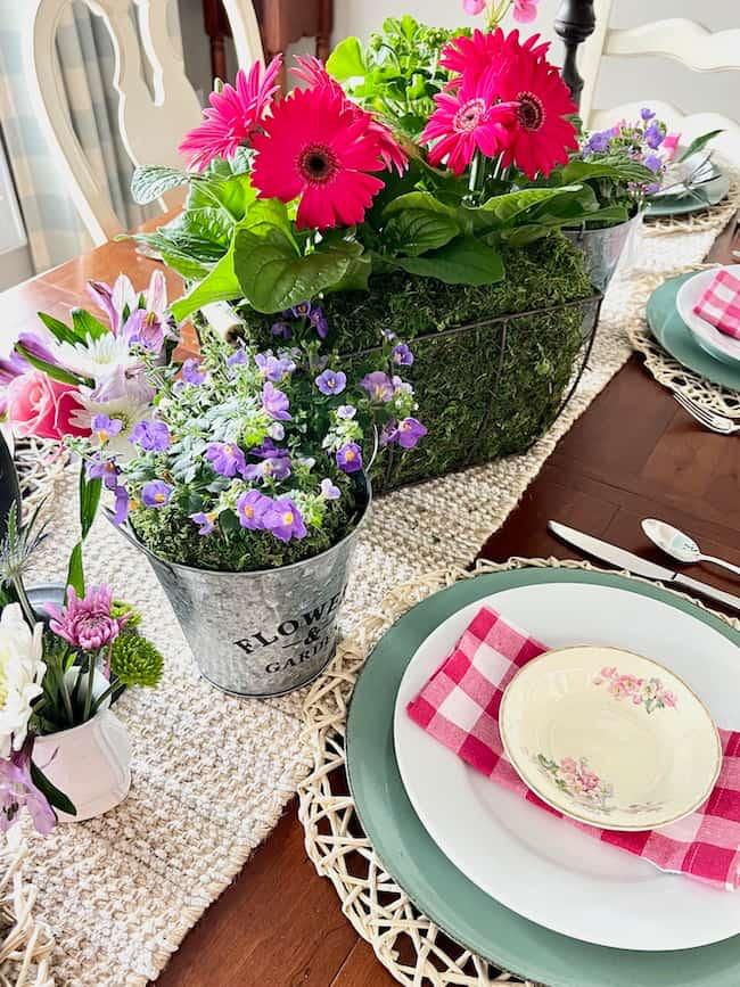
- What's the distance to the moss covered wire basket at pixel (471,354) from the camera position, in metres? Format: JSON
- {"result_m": 1.104}
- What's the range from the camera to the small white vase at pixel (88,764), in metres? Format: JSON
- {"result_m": 0.882}
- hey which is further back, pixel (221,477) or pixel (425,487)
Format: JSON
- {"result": "pixel (425,487)"}
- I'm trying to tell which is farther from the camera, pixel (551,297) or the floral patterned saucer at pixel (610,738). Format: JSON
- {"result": "pixel (551,297)"}
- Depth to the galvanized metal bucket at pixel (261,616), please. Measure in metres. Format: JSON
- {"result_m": 0.909}
